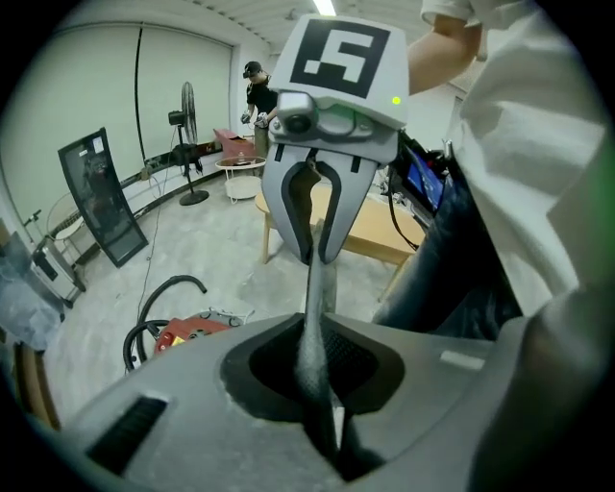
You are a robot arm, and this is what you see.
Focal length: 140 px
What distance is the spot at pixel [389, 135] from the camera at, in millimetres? Approximately 85 mm.
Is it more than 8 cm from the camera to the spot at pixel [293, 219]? Yep.
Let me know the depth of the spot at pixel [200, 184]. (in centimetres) Approximately 208.0 cm.
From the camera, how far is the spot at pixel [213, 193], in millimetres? Approximately 1840 mm.
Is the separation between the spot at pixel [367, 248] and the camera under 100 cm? Yep.
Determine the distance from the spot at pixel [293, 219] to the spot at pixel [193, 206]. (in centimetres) Approximately 205.1 cm.
